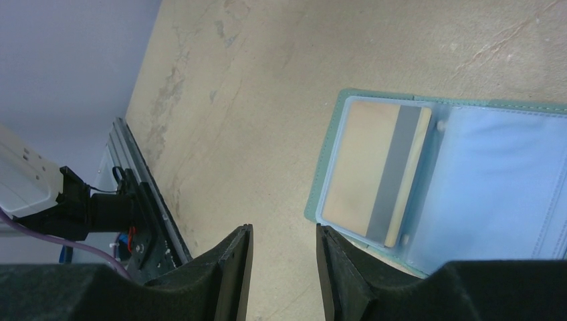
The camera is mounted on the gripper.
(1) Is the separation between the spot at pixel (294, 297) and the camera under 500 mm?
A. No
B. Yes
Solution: B
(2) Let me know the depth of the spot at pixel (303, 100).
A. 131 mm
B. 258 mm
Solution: B
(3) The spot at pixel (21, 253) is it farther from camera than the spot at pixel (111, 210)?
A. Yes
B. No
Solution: A
